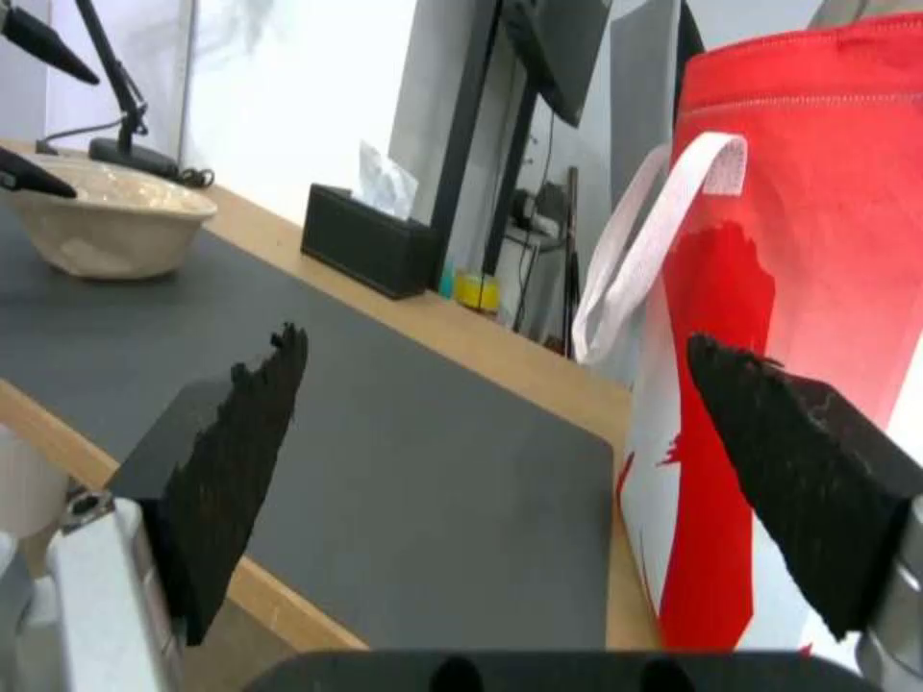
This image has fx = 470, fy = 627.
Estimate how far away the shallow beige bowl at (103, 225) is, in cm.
52.0
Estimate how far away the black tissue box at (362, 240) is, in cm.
87.4
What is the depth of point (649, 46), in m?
1.611
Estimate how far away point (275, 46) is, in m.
0.984
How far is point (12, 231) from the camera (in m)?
0.531
